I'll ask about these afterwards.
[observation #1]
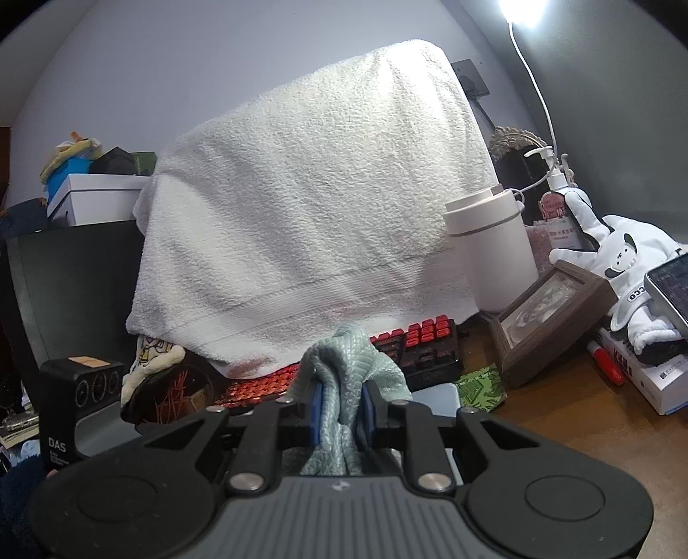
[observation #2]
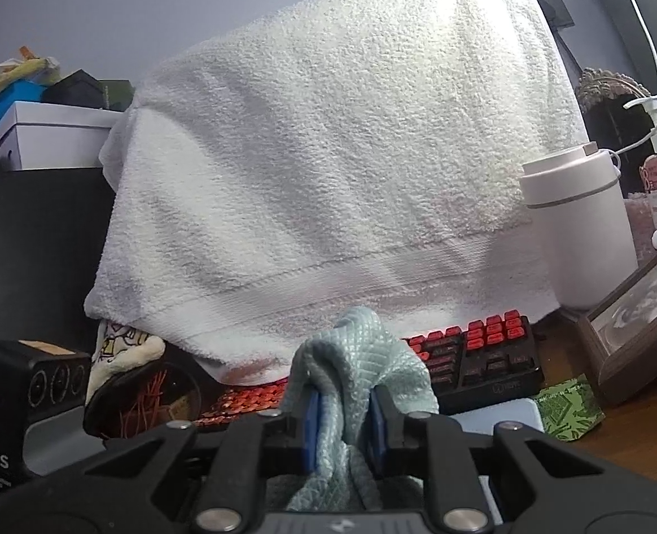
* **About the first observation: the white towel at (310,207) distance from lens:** 17.0 in
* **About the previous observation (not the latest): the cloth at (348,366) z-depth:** 4.9 in
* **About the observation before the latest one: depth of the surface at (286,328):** 18.5 in
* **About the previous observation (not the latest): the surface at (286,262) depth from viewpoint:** 17.8 in
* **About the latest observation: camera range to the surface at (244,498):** 2.4 in
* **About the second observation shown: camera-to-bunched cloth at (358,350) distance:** 5.1 in
